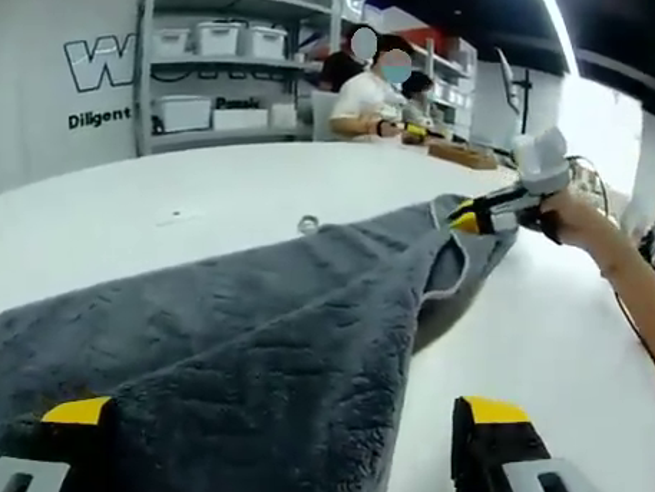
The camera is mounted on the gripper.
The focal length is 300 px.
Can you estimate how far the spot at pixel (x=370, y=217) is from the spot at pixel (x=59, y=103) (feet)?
~8.3 feet
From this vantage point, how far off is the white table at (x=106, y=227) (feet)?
~1.0 feet
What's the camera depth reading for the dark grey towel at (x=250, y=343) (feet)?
~0.5 feet
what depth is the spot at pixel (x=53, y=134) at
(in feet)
~4.9 feet
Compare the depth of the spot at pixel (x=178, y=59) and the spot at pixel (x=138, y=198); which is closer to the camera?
The spot at pixel (x=138, y=198)
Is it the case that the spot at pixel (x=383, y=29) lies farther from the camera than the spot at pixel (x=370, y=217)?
Yep
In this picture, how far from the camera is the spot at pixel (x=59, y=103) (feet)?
~4.7 feet
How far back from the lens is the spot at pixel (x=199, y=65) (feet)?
~6.5 feet
